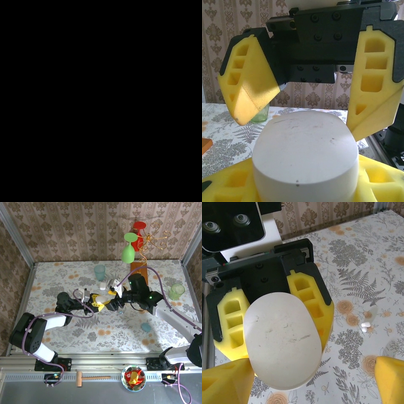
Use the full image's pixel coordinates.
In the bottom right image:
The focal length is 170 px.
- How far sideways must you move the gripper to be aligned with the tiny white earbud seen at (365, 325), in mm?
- 117 mm right
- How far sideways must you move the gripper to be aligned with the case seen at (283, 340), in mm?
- 17 mm left
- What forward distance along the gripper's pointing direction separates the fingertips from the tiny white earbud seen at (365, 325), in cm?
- 23.2 cm
